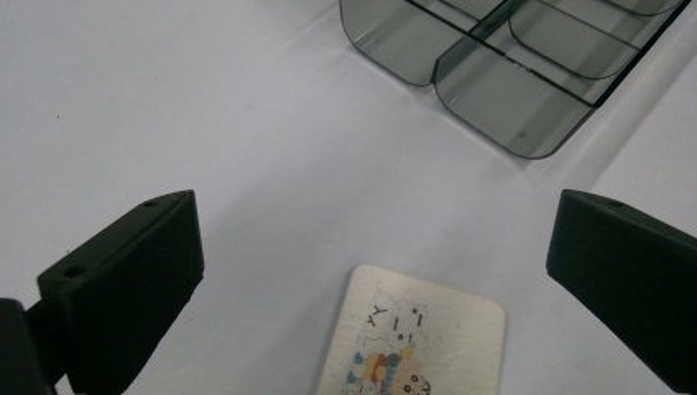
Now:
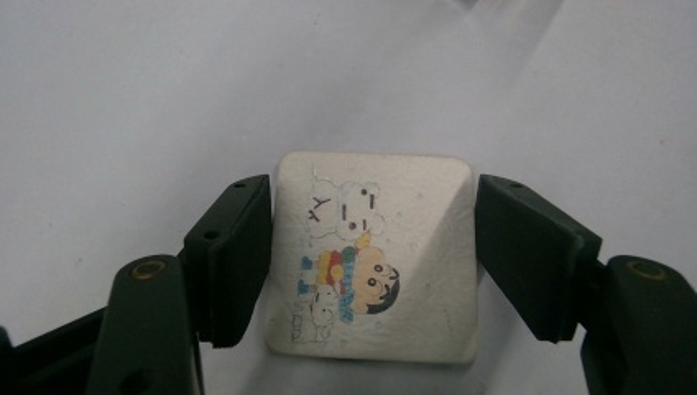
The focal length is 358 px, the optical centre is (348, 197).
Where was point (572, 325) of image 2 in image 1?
on the gripper
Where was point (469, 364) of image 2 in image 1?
out of view
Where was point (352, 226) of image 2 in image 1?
[400, 337]
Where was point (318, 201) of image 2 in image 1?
[377, 309]
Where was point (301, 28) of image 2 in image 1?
[386, 166]
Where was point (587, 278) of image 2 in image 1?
on the gripper
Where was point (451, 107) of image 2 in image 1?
[498, 249]
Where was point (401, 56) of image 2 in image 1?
[462, 200]
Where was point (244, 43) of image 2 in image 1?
[341, 171]
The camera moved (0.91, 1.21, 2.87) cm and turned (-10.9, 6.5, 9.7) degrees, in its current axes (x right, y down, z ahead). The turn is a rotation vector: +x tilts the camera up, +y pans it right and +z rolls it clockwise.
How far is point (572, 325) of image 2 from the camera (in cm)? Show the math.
In image 1: it moves with the camera, so can't triangulate
Estimated depth ≈ 6.9 cm
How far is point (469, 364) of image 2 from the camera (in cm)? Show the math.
In image 1: out of view, so can't triangulate
Estimated depth ≈ 9.6 cm
